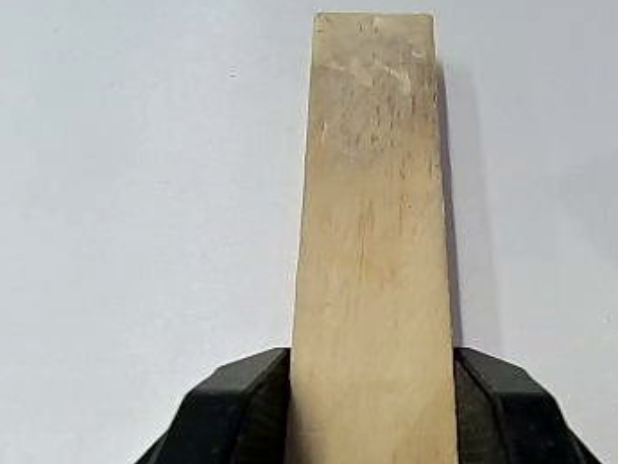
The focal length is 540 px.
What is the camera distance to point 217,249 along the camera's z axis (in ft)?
0.368

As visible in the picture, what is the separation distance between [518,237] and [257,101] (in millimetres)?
67

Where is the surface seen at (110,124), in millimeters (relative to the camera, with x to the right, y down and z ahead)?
(-42, -22, 131)

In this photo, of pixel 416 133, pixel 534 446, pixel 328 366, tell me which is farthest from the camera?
pixel 416 133

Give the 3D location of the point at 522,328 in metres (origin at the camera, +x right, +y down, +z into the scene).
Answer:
(0.040, 0.018, 0.097)

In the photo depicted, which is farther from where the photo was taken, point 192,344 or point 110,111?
point 110,111

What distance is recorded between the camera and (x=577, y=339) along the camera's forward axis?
0.094 meters

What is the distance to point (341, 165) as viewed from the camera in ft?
0.354

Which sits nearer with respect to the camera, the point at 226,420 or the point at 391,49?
the point at 226,420

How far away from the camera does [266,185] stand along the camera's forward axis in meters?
0.121

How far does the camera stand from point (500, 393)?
68 mm

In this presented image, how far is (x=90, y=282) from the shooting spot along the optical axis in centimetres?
11.0

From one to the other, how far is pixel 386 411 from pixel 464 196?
5.4 centimetres

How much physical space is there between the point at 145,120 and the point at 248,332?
0.185ft

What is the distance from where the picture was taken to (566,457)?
5.7 cm

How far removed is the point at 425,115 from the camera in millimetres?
111

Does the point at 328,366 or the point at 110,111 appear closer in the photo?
the point at 328,366

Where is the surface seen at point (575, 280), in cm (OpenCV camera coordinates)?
(5.2, 0.9, 10.1)

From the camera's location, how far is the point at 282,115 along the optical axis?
13.1 centimetres

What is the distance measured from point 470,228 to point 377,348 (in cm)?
3.9

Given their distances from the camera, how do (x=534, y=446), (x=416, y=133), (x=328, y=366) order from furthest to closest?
(x=416, y=133)
(x=328, y=366)
(x=534, y=446)
